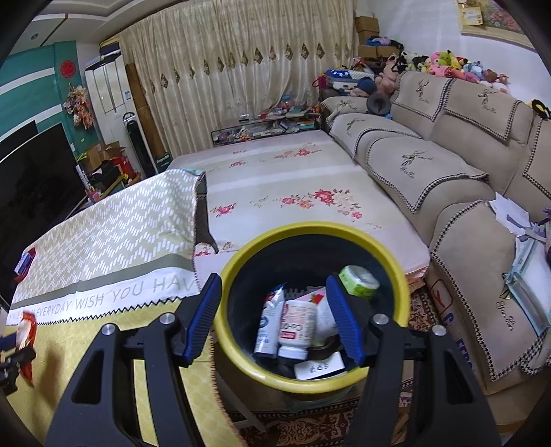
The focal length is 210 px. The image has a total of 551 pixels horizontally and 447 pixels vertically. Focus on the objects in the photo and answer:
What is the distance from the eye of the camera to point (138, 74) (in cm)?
175.1

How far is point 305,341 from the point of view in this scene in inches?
9.64

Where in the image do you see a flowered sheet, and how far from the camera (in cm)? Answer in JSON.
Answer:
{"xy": [309, 192], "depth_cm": 121.3}

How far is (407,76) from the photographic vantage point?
1.220 metres

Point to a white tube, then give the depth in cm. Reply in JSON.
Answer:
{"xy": [270, 320], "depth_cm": 27.6}

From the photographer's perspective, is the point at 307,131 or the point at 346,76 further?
the point at 307,131

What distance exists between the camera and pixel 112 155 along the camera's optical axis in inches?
65.72

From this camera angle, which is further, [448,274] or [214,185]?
[214,185]

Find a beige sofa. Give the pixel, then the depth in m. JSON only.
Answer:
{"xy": [447, 165], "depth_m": 0.719}

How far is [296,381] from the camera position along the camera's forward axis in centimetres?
15.1

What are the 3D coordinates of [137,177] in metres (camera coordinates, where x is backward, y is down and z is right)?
(-1.989, -0.535, -1.522)

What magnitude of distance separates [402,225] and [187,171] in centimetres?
93.8

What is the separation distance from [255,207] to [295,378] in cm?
99.7

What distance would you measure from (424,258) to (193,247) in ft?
2.855

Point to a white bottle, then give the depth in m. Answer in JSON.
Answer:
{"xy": [296, 330], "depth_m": 0.252}

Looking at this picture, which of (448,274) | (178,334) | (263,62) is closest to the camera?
(178,334)

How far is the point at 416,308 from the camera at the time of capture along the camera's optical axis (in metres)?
0.740

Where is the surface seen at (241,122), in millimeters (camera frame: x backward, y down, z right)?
(-2328, -1244, -383)

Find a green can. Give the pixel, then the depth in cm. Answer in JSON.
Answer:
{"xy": [358, 282], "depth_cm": 23.7}

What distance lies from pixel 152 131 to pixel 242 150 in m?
1.306

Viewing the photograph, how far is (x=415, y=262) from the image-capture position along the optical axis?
2.345 feet

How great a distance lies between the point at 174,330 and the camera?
69 millimetres

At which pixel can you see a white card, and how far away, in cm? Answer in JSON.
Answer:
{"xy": [319, 367], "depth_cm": 25.4}
